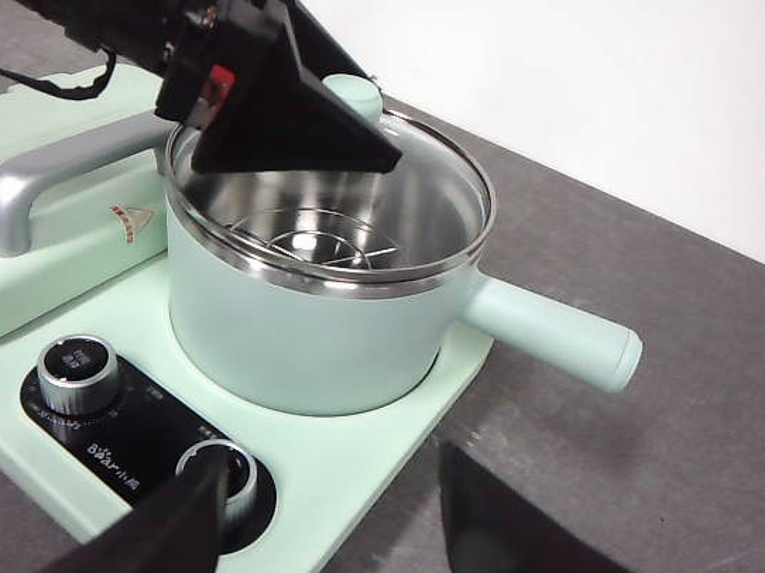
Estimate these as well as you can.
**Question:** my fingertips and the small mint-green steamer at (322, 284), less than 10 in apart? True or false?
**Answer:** True.

